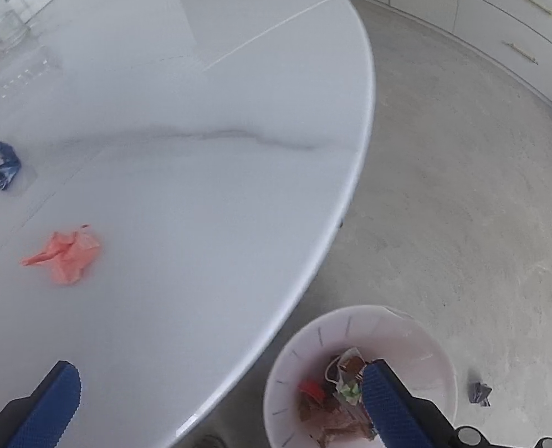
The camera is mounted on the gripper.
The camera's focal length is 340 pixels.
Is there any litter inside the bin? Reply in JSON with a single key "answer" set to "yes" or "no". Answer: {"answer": "yes"}
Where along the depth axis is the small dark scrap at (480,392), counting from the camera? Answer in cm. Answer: The small dark scrap at (480,392) sits 76.5 cm from the camera.
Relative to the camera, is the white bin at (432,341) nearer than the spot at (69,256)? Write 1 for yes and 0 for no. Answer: 0
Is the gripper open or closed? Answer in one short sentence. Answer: The gripper is open.
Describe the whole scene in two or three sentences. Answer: A white table with a curved edge and a grey vein fills the left side of the view, with a crumpled pink piece and a dark blue item on it. Below the table's edge, a pale bin holding some crumpled trash stands on a grey floor, with a small dark scrap lying beside it. Two blue gripper fingers show at the bottom, and white drawers are visible in the top right corner.
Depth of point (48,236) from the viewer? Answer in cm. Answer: The range from the camera to point (48,236) is 25.7 cm.
